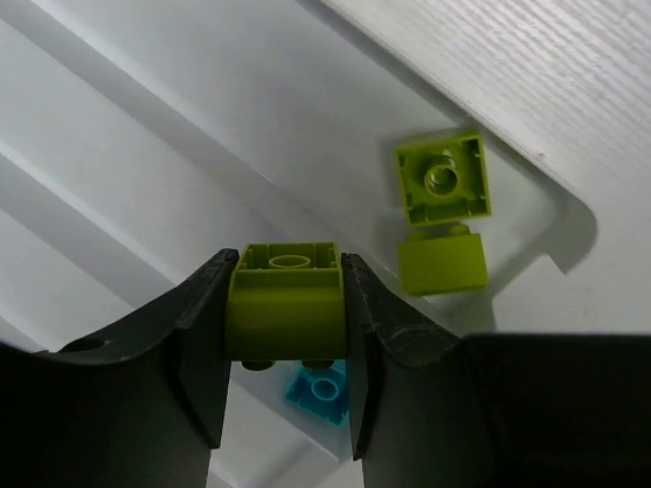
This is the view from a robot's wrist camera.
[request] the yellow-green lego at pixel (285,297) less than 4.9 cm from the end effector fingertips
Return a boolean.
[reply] True
